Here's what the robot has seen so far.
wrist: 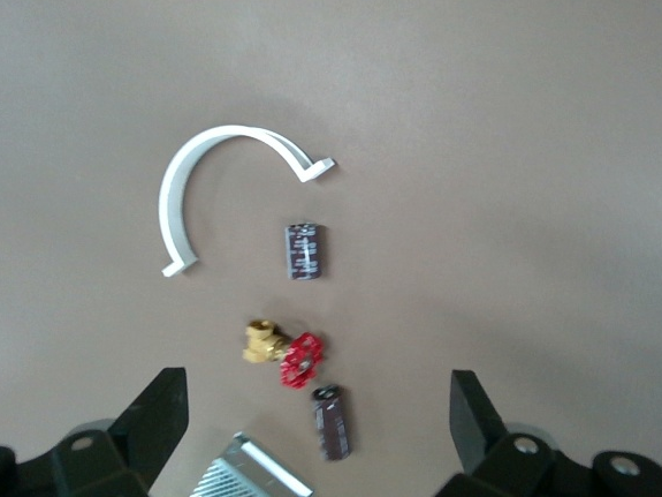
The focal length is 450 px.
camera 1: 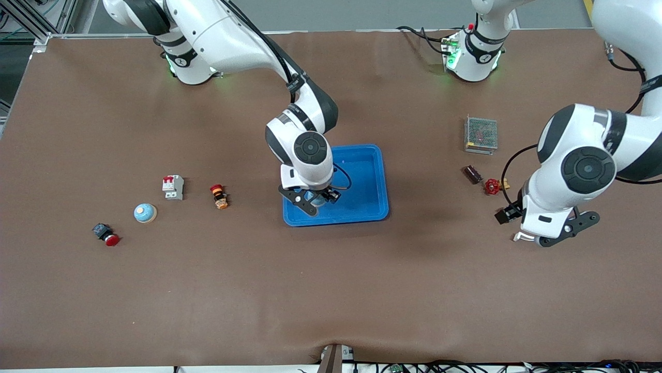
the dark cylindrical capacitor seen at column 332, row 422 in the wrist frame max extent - 6.8 cm
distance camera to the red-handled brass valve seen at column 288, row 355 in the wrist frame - 38.7 cm
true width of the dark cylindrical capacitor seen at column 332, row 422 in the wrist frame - 2.6 cm
